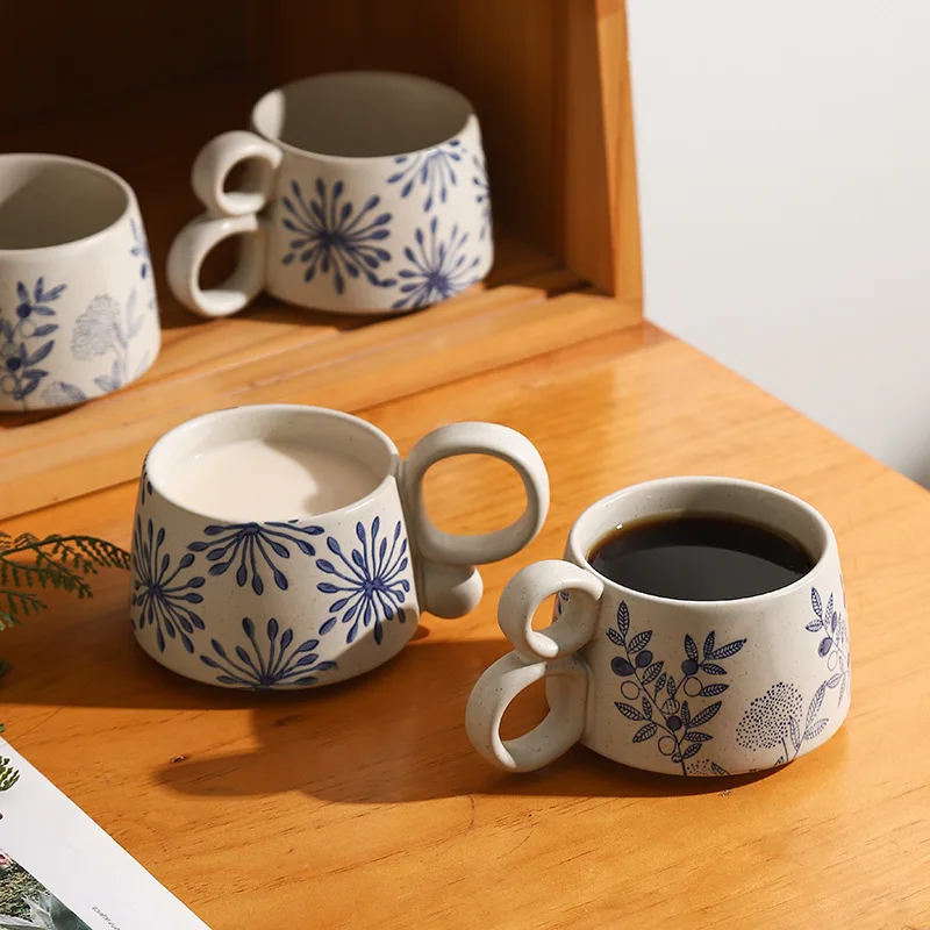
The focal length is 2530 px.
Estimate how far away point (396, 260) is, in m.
1.001
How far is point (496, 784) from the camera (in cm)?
78.0
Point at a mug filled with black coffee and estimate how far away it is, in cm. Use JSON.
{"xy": [679, 634], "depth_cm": 74.7}
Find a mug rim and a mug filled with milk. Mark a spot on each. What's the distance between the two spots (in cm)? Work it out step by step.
Mug rim: at (699, 481), depth ≈ 81.1 cm
Mug filled with milk: at (305, 544), depth ≈ 78.5 cm
Offset in the image plane ≈ 12.6 cm
Depth offset = 81.1 − 78.5 = 2.6 cm
Straight-line distance = √(offset in the image plane² + depth offset²) = √(12.6² + 2.6²) = 12.9 cm
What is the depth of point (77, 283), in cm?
91.5
